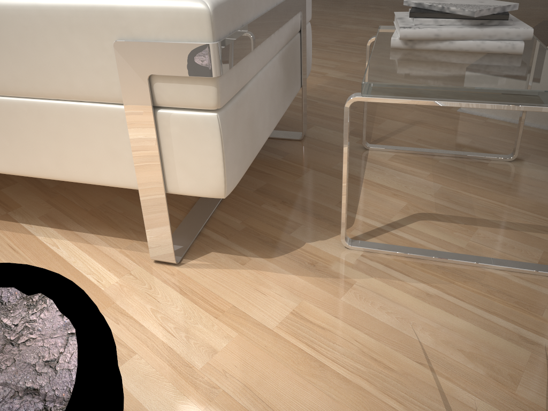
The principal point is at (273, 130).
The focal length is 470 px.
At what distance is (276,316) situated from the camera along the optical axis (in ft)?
2.94

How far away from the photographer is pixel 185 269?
3.36ft

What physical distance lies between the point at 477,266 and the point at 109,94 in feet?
2.75

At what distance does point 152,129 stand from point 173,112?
57 mm

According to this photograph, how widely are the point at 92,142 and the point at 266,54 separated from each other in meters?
0.43

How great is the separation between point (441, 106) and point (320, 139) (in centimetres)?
57

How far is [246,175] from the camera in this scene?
1401 millimetres

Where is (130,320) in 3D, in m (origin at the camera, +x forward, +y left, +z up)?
(0.90, 0.28, -0.36)

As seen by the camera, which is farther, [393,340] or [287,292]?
[287,292]

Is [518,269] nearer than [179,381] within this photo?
No

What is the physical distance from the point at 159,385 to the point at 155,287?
9.3 inches

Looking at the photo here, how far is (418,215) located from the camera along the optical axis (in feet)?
3.88

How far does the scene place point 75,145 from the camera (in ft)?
3.20

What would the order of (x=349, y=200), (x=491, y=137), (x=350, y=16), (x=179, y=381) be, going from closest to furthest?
(x=179, y=381)
(x=349, y=200)
(x=491, y=137)
(x=350, y=16)

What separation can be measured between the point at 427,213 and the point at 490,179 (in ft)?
0.90

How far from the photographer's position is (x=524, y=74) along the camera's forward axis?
92cm

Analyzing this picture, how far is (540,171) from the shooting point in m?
1.36

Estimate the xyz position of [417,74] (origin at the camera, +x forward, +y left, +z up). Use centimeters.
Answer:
(94, -29, 11)

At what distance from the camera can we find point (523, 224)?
3.72 ft

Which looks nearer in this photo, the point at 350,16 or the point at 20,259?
the point at 20,259

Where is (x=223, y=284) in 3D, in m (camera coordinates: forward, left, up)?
(0.98, 0.10, -0.32)

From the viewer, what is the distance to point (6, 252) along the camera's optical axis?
43.4 inches

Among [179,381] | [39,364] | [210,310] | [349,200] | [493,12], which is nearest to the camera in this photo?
[39,364]
